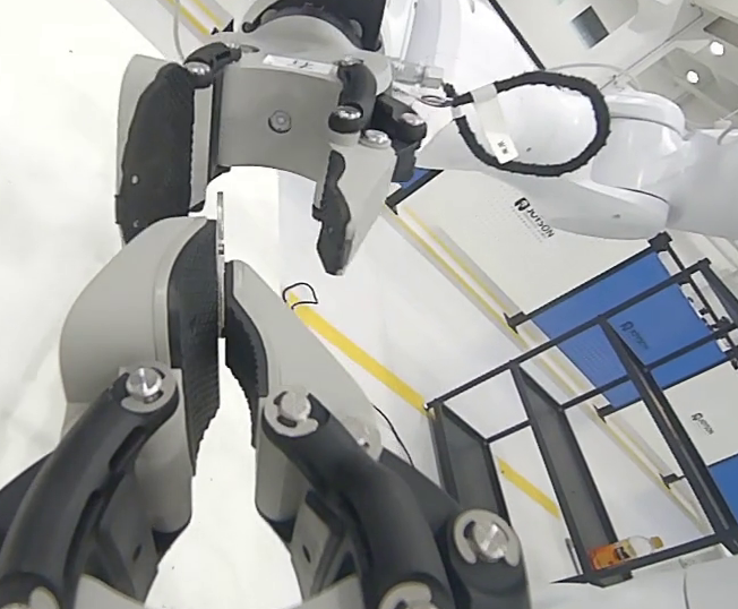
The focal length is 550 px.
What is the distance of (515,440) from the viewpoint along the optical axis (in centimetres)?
308.6

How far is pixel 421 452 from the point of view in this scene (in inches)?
85.37

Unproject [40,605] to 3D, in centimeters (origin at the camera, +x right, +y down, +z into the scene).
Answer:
(-3.8, 3.6, 5.8)

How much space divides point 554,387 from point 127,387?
4525 mm

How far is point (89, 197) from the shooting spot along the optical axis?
0.349 m

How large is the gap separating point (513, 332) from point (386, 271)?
1664 millimetres

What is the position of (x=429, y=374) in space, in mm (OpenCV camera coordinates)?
(269, 318, 2646)

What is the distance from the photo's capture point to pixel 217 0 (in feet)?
8.790

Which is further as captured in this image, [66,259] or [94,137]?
[94,137]

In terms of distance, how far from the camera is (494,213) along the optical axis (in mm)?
3896

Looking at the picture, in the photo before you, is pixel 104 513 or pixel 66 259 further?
pixel 66 259

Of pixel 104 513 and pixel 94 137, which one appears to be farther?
pixel 94 137

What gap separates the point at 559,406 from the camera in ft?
7.913

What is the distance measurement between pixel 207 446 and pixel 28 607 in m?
0.293

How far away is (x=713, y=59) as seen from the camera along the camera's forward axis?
5453 mm

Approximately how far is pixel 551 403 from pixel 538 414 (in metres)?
0.245

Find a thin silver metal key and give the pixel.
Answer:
[219,216]

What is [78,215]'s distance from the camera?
0.330m
